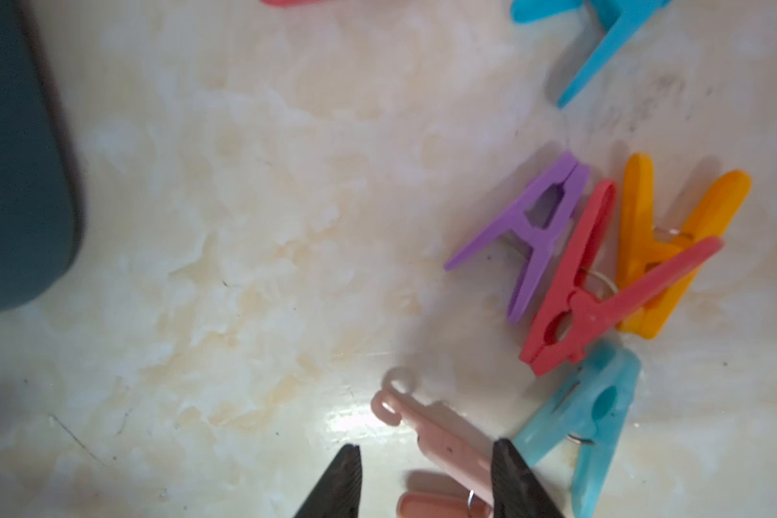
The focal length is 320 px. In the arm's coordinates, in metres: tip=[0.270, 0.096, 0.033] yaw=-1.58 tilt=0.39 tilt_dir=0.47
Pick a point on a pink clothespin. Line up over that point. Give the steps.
Pink clothespin: pixel (436, 515)
Where the gripper would land: (444, 415)
Gap right in the picture ≈ -0.002 m
Gap up in the picture ≈ -0.033 m
Picture right, in the arm's axes = (cos(yaw), sin(yaw)) = (cos(-1.58), sin(-1.58)) = (-0.009, -1.000)
Picture up, in the arm's axes = (-sin(yaw), cos(yaw)) = (1.000, -0.009)
Move = gap right × picture right + gap up × picture up = -0.002 × (-0.009, -1.000) + (-0.033) × (1.000, -0.009) = (-0.033, 0.002) m
Target = tip + move = (0.270, 0.096) + (-0.033, 0.002) = (0.237, 0.098) m
Distance to move = √((-0.033)² + 0.002²) = 0.033 m
Lined up already (within 0.02 m)? 0.033 ≥ 0.02, so no
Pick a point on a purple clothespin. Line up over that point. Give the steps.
Purple clothespin: pixel (567, 175)
Where the gripper would land: (444, 415)
Gap right in the picture ≈ 0.037 m
Gap up in the picture ≈ 0.080 m
Picture right, in the arm's axes = (cos(yaw), sin(yaw)) = (cos(-1.58), sin(-1.58)) = (-0.009, -1.000)
Picture up, in the arm's axes = (-sin(yaw), cos(yaw)) = (1.000, -0.009)
Move = gap right × picture right + gap up × picture up = 0.037 × (-0.009, -1.000) + 0.080 × (1.000, -0.009) = (0.080, -0.038) m
Target = tip + move = (0.270, 0.096) + (0.080, -0.038) = (0.350, 0.058) m
Distance to move = √(0.080² + (-0.038)²) = 0.089 m
Lined up already (within 0.02 m)? 0.089 ≥ 0.02, so no
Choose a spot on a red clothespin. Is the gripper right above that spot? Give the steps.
Red clothespin: pixel (570, 303)
Where the gripper would land: (444, 415)
Gap right in the picture ≈ 0.040 m
Gap up in the picture ≈ 0.044 m
Picture right, in the arm's axes = (cos(yaw), sin(yaw)) = (cos(-1.58), sin(-1.58)) = (-0.009, -1.000)
Picture up, in the arm's axes = (-sin(yaw), cos(yaw)) = (1.000, -0.009)
Move = gap right × picture right + gap up × picture up = 0.040 × (-0.009, -1.000) + 0.044 × (1.000, -0.009) = (0.044, -0.040) m
Target = tip + move = (0.270, 0.096) + (0.044, -0.040) = (0.314, 0.056) m
Distance to move = √(0.044² + (-0.040)²) = 0.059 m
Lined up (within 0.02 m)? 0.059 ≥ 0.02, so no
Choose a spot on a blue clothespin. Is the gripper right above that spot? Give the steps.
Blue clothespin: pixel (583, 413)
Where the gripper would land: (444, 415)
Gap right in the picture ≈ 0.046 m
Gap up in the picture ≈ 0.011 m
Picture right, in the arm's axes = (cos(yaw), sin(yaw)) = (cos(-1.58), sin(-1.58)) = (-0.009, -1.000)
Picture up, in the arm's axes = (-sin(yaw), cos(yaw)) = (1.000, -0.009)
Move = gap right × picture right + gap up × picture up = 0.046 × (-0.009, -1.000) + 0.011 × (1.000, -0.009) = (0.011, -0.046) m
Target = tip + move = (0.270, 0.096) + (0.011, -0.046) = (0.281, 0.050) m
Distance to move = √(0.011² + (-0.046)²) = 0.047 m
Lined up (within 0.02 m)? 0.047 ≥ 0.02, so no
